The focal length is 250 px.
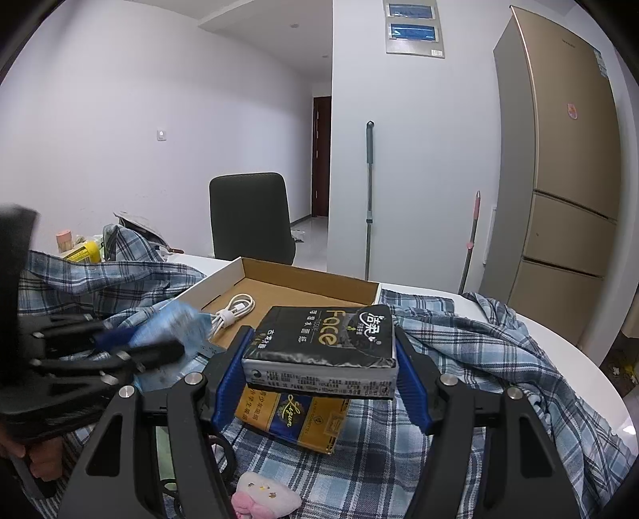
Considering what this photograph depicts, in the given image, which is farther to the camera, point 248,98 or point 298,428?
point 248,98

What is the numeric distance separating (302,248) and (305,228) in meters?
0.896

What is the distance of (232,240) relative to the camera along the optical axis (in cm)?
113.1

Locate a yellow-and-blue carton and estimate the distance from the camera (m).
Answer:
(292, 415), 0.163 m

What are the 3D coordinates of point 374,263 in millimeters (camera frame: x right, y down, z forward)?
(339, -18, 1449)

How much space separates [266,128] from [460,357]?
3180 mm

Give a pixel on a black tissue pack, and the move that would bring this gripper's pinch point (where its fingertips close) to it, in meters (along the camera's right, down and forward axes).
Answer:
(326,339), offset (0.002, -0.006, -0.029)

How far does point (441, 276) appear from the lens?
4.312 ft

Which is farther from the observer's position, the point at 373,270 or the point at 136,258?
the point at 373,270

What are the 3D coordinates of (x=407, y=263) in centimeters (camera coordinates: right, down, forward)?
(52.1, -1.7, 137.1)

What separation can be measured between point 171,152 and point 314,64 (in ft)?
8.250

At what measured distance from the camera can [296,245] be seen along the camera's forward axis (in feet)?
9.919

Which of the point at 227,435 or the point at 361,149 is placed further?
the point at 361,149

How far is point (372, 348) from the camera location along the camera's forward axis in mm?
93

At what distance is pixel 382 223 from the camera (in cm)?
134.6

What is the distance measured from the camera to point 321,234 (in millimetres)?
3438

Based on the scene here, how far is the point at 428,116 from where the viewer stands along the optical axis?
102.6 cm

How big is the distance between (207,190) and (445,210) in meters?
1.996

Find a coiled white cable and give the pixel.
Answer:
(234,310)

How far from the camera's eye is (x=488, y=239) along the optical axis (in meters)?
1.129
